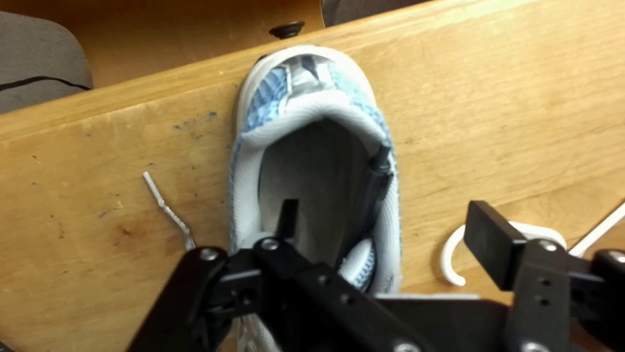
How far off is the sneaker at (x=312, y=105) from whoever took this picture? 14.2 cm
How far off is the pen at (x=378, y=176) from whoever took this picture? 14.8 cm
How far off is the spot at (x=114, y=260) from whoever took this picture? 24.4 cm
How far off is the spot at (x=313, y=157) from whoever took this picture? 22.9 cm
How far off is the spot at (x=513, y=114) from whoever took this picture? 24.8 cm
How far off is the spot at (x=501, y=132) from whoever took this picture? 25.1 cm
